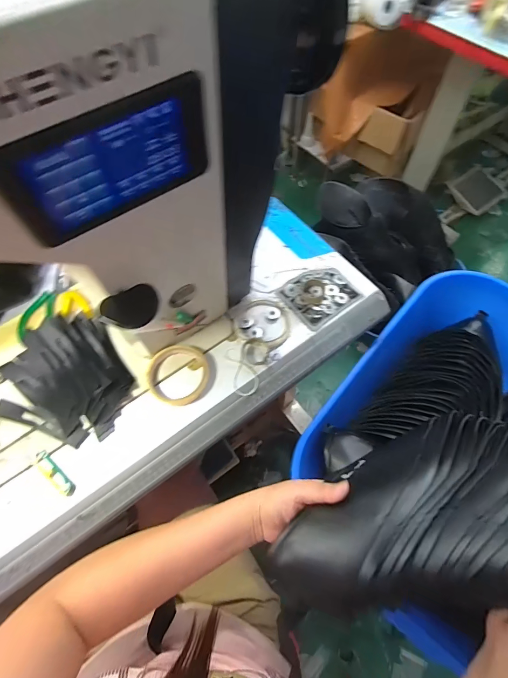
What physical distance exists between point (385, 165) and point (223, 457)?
4.603ft

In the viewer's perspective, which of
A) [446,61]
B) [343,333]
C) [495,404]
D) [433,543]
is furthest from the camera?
[446,61]

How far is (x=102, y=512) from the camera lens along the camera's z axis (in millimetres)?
461

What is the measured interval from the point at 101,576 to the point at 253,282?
447 mm

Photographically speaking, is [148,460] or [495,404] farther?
[495,404]

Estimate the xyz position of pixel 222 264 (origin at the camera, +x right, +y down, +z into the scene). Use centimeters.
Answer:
(-4.0, -9.4, 43.7)

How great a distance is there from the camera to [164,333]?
53.1 centimetres

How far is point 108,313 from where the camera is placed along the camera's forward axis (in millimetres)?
340

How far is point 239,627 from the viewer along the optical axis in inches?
17.30

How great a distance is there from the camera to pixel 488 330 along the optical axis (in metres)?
0.711

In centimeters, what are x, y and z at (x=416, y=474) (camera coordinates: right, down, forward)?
(14.9, 12.4, 31.5)

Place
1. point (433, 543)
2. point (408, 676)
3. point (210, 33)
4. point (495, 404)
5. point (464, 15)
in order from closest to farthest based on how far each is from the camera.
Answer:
point (210, 33)
point (433, 543)
point (495, 404)
point (408, 676)
point (464, 15)

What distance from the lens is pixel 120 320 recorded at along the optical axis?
345 mm

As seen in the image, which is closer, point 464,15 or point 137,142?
point 137,142

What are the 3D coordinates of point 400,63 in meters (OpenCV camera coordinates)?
(0.539, -1.008, 1.262)

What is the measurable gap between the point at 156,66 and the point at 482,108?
2.050 meters

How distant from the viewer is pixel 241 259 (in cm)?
47.5

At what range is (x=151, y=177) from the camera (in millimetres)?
265

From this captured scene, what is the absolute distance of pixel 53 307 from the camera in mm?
568

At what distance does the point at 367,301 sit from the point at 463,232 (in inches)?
59.44

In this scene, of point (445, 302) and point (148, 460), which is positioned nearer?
point (148, 460)

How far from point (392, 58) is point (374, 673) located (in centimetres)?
193.8

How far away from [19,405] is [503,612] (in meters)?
0.610
